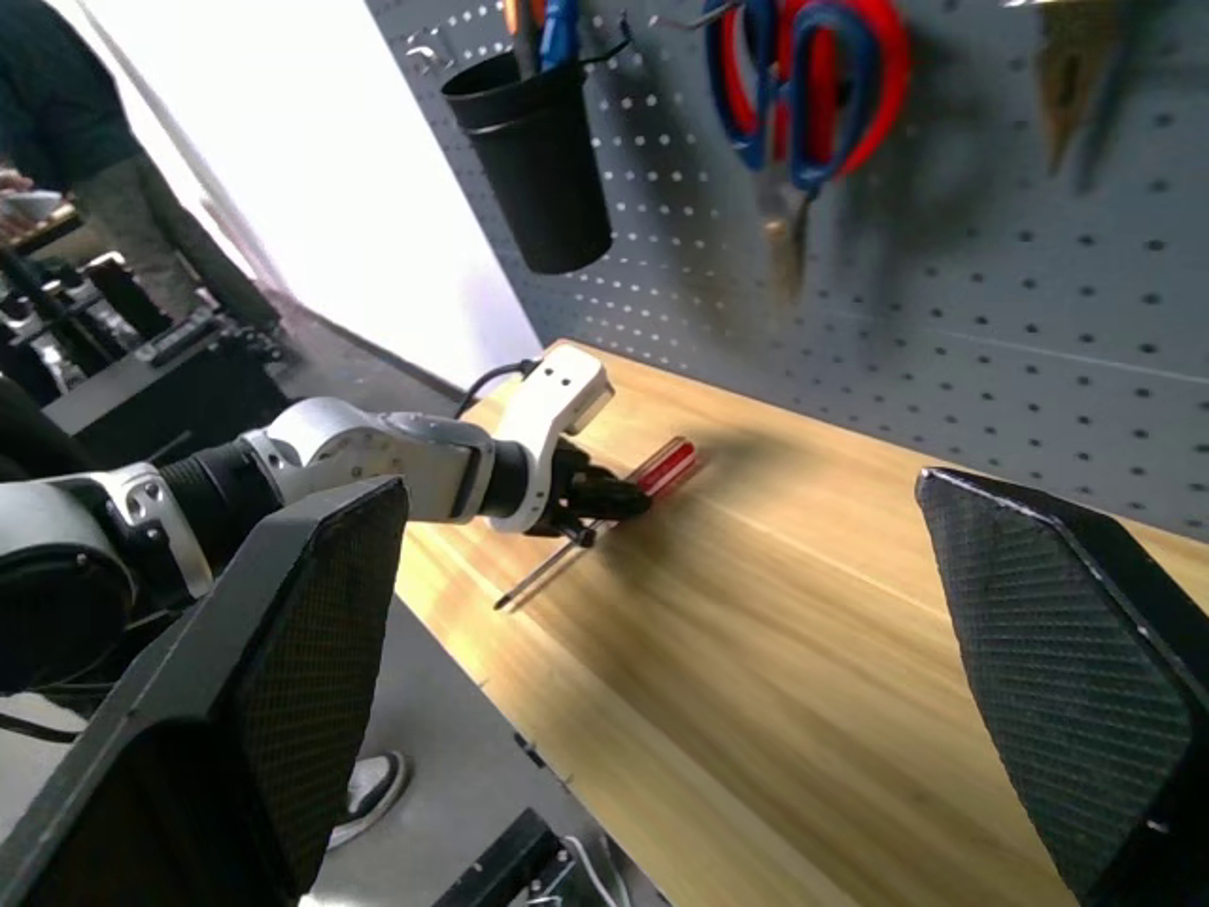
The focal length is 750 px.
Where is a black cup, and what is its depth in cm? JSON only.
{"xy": [526, 127], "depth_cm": 39.7}
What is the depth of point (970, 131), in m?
0.303
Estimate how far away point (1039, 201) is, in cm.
30.3
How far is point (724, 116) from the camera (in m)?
0.341
